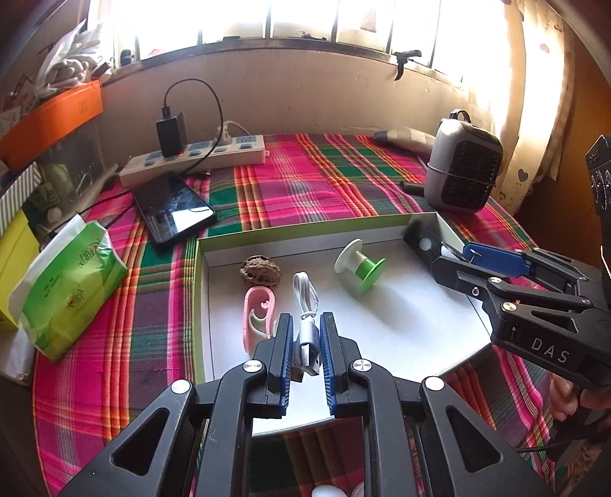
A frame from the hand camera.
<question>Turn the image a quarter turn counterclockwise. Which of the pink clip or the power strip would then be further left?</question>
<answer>the power strip</answer>
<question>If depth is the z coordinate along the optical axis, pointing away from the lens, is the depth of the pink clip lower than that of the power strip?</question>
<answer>yes</answer>
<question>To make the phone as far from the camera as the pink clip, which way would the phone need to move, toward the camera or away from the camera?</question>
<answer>toward the camera</answer>
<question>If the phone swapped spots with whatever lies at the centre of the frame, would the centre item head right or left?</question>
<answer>left</answer>
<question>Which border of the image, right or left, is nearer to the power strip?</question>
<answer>left</answer>
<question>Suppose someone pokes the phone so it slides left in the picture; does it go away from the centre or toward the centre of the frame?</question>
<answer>away from the centre</answer>
